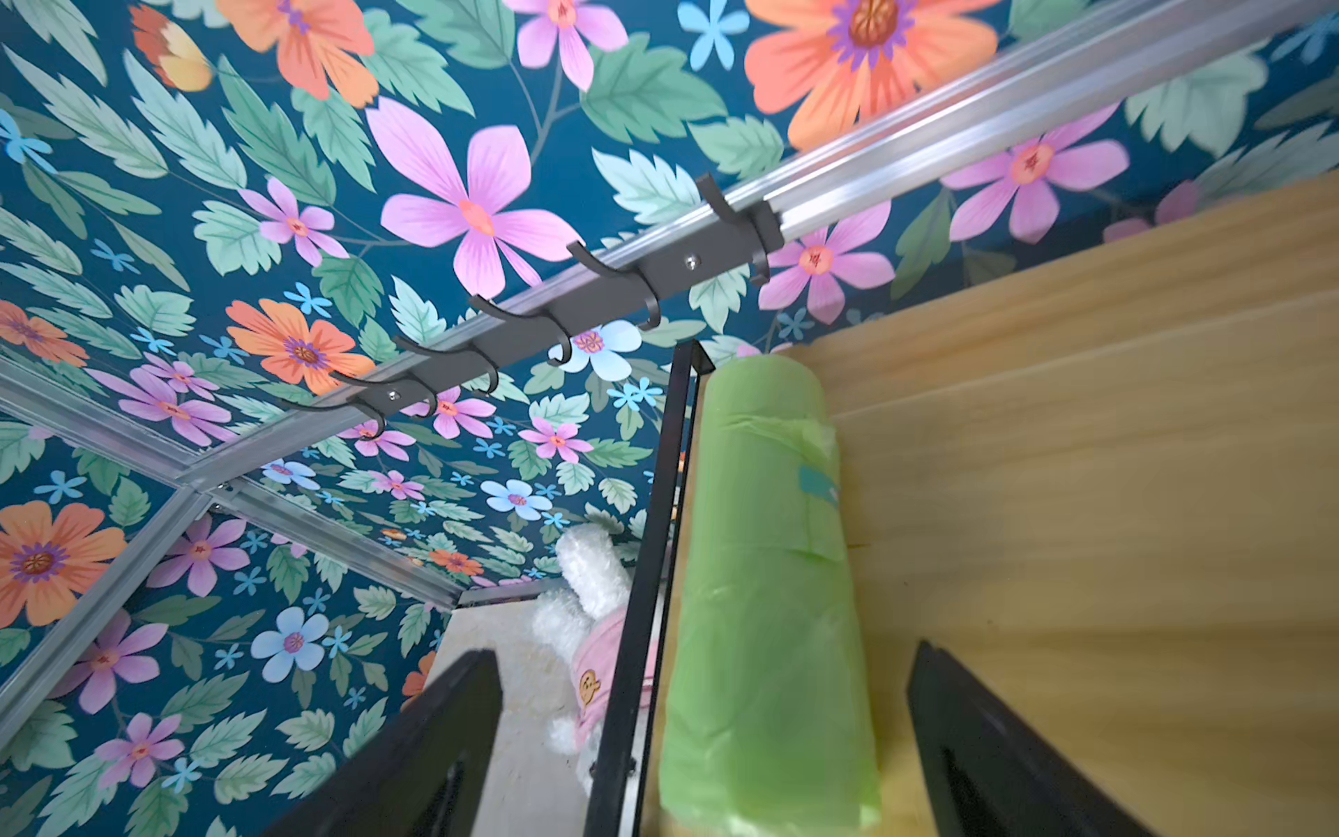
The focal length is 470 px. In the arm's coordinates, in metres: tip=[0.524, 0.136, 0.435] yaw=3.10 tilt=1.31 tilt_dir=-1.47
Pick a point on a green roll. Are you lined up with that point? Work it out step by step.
Green roll: at (762, 579)
Where the gripper would land if lowered straight down: (768, 717)
Offset right in the image ≈ 0.003 m
Offset up in the image ≈ 0.031 m
Image right, in the arm's axes = (cos(yaw), sin(yaw)) = (cos(3.10), sin(3.10)) = (-0.999, 0.042)
Image up, in the arm's axes = (-sin(yaw), cos(yaw)) = (-0.042, -0.999)
Move = offset right × image right + offset up × image up = 0.003 × (-0.999, 0.042) + 0.031 × (-0.042, -0.999) = (-0.004, -0.031) m
Goal = tip + move = (0.524, 0.136) + (-0.004, -0.031) = (0.520, 0.105) m
Distance to move = √((-0.004)² + (-0.031)²) = 0.031 m
Lined up (within 0.02 m)? 0.031 ≥ 0.02, so no
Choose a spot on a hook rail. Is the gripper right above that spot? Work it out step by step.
Hook rail: at (546, 315)
Where the gripper would land if lowered straight down: (768, 717)
Offset right in the image ≈ -0.125 m
Offset up in the image ≈ 0.232 m
Image right, in the arm's axes = (cos(yaw), sin(yaw)) = (cos(3.10), sin(3.10)) = (-0.999, 0.042)
Image up, in the arm's axes = (-sin(yaw), cos(yaw)) = (-0.042, -0.999)
Move = offset right × image right + offset up × image up = -0.125 × (-0.999, 0.042) + 0.232 × (-0.042, -0.999) = (0.115, -0.237) m
Goal = tip + move = (0.524, 0.136) + (0.115, -0.237) = (0.639, -0.101) m
Distance to move = √(0.115² + (-0.237)²) = 0.263 m
Lined up (within 0.02 m)? 0.263 ≥ 0.02, so no
